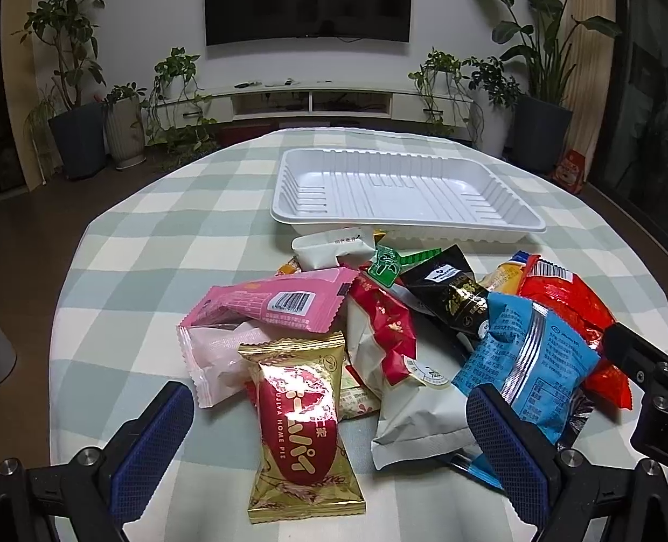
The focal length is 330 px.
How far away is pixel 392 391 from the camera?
0.138m

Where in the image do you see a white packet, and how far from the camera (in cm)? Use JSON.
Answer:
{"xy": [415, 421], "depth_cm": 12.6}

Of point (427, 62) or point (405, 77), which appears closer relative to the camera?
point (427, 62)

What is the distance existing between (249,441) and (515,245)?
11.91 inches

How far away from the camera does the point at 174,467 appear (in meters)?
0.134

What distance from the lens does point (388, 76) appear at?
1.914 meters

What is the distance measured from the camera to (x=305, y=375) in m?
0.141

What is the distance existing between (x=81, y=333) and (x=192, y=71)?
2046 mm

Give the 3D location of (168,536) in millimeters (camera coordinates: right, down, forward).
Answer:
(-77, 122, 104)

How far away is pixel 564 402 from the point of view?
4.90 inches

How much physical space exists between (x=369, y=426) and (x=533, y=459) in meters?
0.111

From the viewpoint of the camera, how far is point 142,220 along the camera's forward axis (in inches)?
13.06

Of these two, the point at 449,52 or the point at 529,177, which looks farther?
the point at 449,52

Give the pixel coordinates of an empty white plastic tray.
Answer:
(514, 224)

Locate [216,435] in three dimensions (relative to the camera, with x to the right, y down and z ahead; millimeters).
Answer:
(-62, 86, 152)

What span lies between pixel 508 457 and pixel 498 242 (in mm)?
280

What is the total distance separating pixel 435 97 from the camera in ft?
5.687

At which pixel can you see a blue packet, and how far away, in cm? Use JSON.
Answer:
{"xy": [527, 371], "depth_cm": 13.5}

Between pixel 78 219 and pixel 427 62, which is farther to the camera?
pixel 427 62

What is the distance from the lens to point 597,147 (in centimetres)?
184.2

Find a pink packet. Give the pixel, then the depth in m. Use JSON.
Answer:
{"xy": [263, 304], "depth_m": 0.180}
